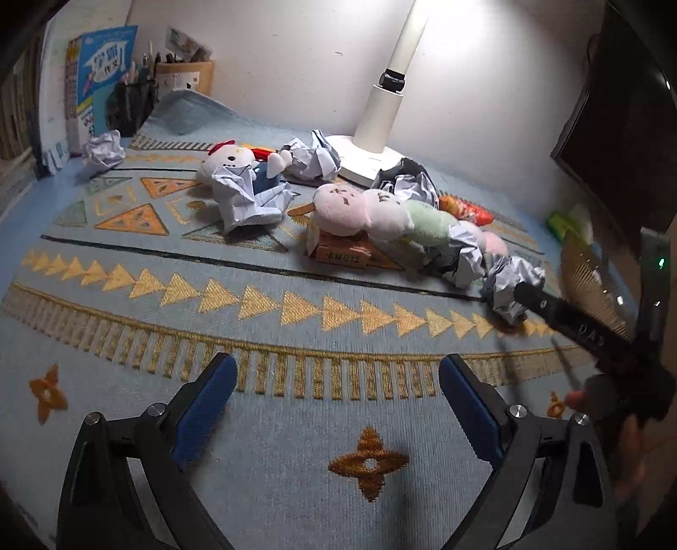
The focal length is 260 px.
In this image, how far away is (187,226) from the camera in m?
0.184

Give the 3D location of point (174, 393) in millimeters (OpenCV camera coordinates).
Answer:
(-84, 57, 107)

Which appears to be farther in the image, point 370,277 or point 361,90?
point 361,90

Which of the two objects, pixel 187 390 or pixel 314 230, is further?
pixel 314 230

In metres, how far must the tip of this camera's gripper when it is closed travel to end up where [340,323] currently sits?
0.036

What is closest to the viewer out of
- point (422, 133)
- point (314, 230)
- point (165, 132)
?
point (314, 230)

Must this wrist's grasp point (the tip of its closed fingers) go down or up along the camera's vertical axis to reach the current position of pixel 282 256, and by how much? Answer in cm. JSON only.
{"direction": "up", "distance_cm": 5.4}

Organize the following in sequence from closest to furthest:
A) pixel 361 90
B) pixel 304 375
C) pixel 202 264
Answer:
pixel 304 375, pixel 202 264, pixel 361 90

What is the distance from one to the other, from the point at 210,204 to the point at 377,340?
0.180 metres

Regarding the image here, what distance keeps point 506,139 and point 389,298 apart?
1.485 ft

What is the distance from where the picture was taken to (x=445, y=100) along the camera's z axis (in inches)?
13.09

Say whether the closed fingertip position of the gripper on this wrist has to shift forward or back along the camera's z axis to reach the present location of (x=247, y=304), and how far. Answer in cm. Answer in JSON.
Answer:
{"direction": "forward", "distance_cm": 2.5}

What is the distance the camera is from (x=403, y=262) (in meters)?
0.223

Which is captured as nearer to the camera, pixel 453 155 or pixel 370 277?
pixel 370 277

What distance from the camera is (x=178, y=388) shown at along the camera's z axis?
110mm

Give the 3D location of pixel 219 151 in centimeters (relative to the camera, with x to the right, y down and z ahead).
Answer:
(-10.8, -12.2, 20.3)

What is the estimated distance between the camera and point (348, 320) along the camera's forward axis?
0.553 feet

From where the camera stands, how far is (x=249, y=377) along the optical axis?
0.417ft

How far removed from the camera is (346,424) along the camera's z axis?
12.4cm

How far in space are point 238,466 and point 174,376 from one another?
2.25 inches

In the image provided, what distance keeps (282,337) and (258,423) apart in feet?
0.174

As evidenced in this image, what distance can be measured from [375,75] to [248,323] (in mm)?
401

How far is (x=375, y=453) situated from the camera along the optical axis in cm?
11.6

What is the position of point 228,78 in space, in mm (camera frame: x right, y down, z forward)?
(-169, -324, 291)

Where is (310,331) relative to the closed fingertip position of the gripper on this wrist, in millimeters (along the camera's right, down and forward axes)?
(-15, -5, 25)

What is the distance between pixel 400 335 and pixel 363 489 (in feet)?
0.338

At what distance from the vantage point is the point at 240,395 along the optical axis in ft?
0.392
